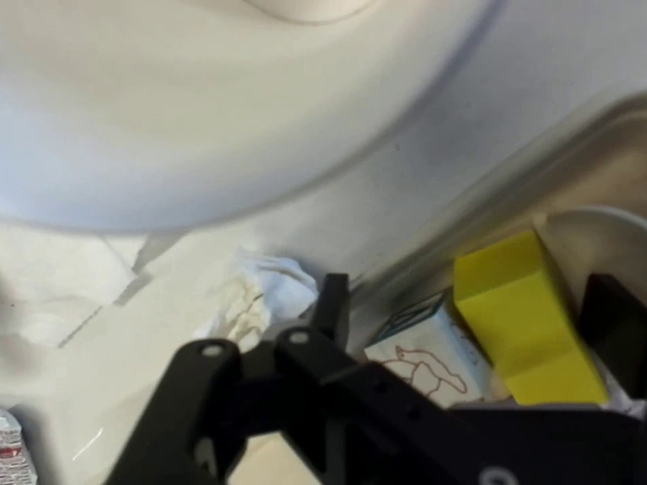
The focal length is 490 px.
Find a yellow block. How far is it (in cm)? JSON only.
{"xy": [521, 316], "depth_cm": 15.2}
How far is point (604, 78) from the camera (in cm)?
14.5
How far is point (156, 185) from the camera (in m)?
0.056
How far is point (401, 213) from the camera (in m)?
0.172
